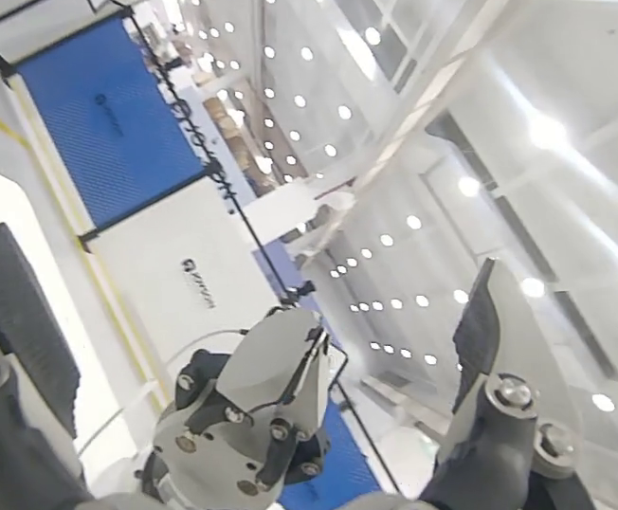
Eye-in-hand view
Which sits closer to the camera, the point at (412,398) or the point at (340,47), in this frame? Answer: point at (340,47)
How far away from the viewer does the point at (396,178) sit? In metres, please. Roughly is fine. Answer: 9.2
How distant is the point at (430,363) from the point at (156,333)? In metres, please. Roughly is fine. Answer: 7.5
Camera-to-point at (568,45) range? In metres, please. Roughly is fine. Answer: 6.3
